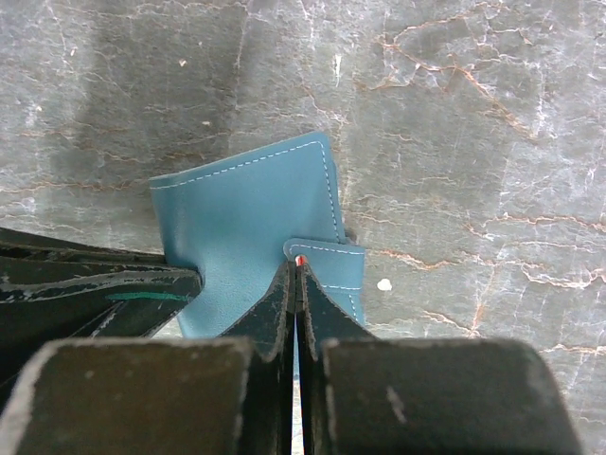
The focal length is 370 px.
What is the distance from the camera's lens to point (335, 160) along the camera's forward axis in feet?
0.550

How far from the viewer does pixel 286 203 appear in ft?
0.497

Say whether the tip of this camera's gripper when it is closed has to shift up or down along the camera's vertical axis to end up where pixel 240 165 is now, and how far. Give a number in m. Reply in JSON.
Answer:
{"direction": "up", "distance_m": 0.042}

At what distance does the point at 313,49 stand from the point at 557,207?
13.8 centimetres

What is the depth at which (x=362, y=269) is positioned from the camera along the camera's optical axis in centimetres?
16.5

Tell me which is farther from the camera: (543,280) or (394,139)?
(543,280)

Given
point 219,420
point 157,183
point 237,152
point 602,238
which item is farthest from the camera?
point 602,238

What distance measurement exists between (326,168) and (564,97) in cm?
11.6

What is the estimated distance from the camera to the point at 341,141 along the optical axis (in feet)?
0.545

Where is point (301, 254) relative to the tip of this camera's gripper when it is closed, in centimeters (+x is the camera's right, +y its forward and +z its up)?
(0.2, 0.7, 0.7)

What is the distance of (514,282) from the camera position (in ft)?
0.615

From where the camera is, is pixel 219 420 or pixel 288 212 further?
pixel 288 212

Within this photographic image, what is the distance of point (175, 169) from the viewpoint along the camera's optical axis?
165 millimetres

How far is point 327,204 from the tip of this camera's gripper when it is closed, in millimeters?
31

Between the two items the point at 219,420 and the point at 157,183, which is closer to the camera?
the point at 219,420

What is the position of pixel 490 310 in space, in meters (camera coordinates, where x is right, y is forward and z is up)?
(0.098, 0.190, -0.042)

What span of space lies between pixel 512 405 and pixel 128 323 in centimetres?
12.0

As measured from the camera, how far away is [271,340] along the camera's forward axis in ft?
0.255

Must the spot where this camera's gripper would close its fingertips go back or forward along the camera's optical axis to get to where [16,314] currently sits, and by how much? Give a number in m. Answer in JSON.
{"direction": "back", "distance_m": 0.060}

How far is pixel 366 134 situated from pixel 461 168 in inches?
1.89

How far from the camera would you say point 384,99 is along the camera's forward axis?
163mm

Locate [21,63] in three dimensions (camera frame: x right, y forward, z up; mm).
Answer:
(-115, 151, 68)

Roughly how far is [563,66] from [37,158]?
9.30 inches

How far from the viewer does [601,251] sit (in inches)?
7.34

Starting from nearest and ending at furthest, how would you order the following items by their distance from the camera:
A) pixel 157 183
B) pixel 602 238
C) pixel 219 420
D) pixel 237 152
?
pixel 219 420 < pixel 157 183 < pixel 237 152 < pixel 602 238

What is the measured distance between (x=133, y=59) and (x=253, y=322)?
12.7 cm

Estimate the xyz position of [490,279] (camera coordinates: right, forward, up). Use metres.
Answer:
(0.096, 0.186, -0.025)
